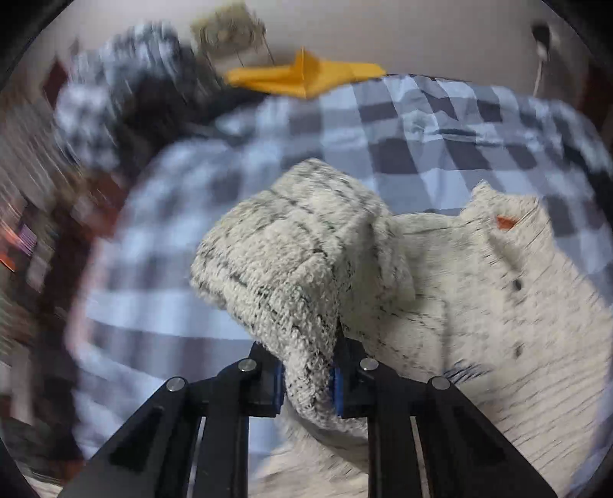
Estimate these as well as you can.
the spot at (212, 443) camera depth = 4.3 centimeters
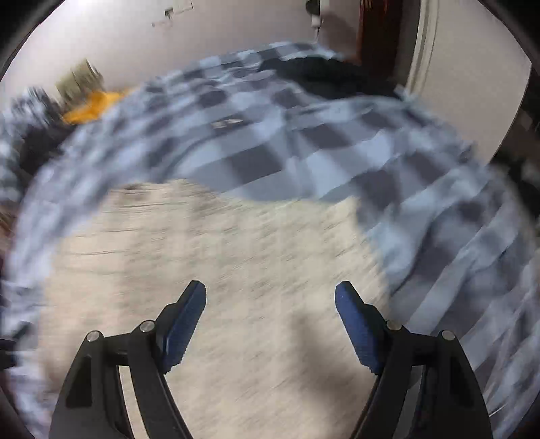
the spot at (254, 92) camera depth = 39.7 centimeters
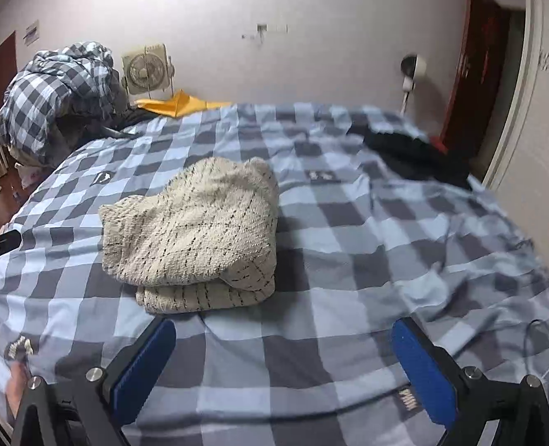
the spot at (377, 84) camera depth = 189.3 centimeters
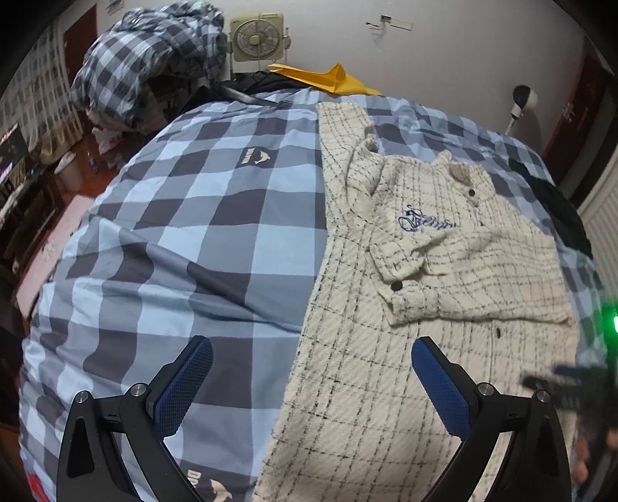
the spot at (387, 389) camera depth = 21.5 centimeters
